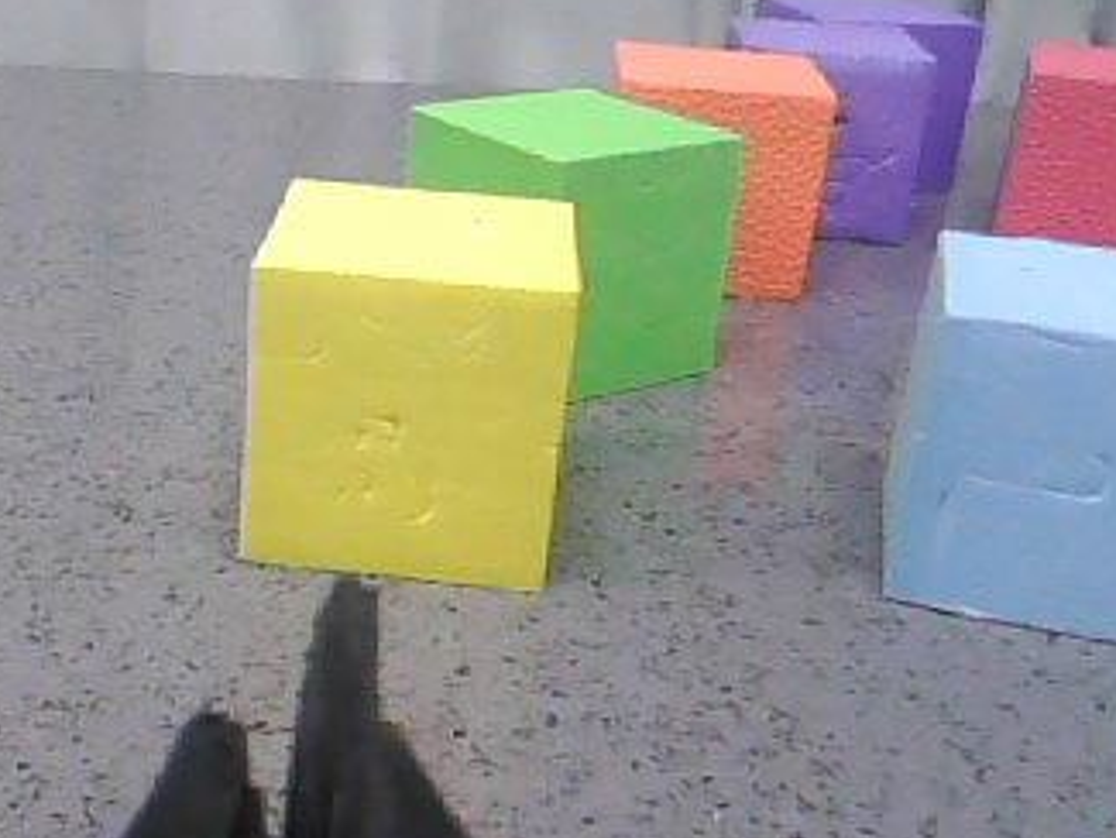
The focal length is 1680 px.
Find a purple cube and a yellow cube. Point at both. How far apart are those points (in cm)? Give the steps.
Purple cube: at (942, 32), depth: about 59.0 cm
Yellow cube: at (417, 310), depth: about 30.6 cm
Gap across the image: about 23.5 cm
Depth gap = 59.0 - 30.6 = 28.4 cm
Straight-line distance = sqrt(gap across the image^2 + depth gap^2) = sqrt(23.5^2 + 28.4^2) = 36.9 cm
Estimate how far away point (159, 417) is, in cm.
39.4
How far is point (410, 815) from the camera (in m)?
0.103
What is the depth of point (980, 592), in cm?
32.4
